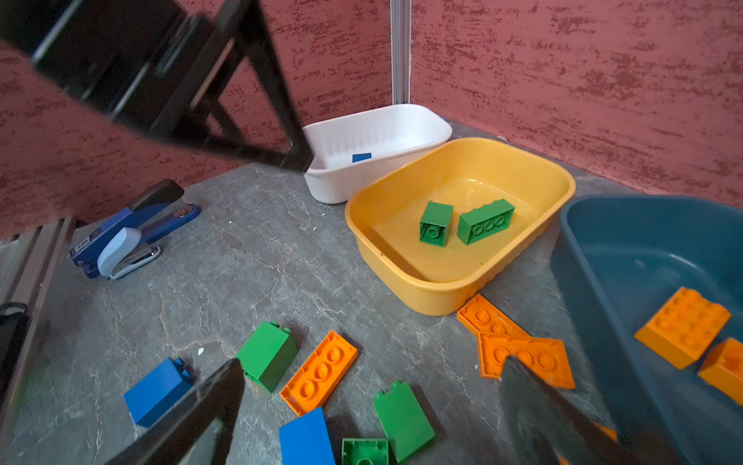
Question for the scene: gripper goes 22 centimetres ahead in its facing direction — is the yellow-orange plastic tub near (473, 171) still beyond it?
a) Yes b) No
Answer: a)
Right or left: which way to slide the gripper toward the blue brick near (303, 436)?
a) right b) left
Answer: b)
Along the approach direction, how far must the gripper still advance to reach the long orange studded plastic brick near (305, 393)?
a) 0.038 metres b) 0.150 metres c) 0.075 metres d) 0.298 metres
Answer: c)
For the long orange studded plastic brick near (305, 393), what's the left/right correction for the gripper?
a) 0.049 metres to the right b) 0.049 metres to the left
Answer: b)
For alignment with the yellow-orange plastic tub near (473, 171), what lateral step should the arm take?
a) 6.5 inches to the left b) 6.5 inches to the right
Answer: b)
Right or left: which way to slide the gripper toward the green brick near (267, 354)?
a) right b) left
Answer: b)
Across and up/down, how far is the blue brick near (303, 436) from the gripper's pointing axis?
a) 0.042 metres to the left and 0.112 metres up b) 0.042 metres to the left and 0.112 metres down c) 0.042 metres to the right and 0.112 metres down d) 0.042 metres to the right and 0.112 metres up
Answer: b)
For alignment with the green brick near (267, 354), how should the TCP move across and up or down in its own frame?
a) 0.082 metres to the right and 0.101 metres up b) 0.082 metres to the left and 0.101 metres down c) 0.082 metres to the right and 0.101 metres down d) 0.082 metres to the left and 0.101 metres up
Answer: b)
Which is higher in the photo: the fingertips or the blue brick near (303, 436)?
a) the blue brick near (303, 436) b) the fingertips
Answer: b)
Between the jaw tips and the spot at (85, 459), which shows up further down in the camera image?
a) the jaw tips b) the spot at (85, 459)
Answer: b)
